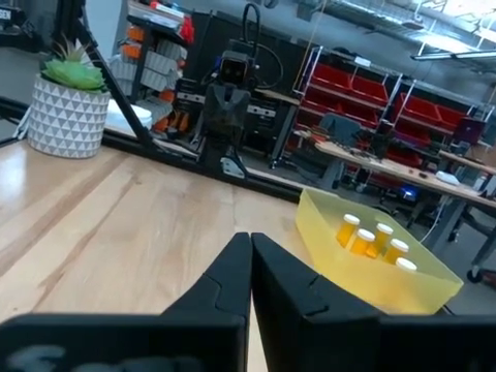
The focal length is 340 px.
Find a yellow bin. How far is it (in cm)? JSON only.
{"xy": [380, 271], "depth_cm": 44.3}
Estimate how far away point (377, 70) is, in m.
4.425
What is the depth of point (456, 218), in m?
3.005
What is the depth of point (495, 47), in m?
4.385
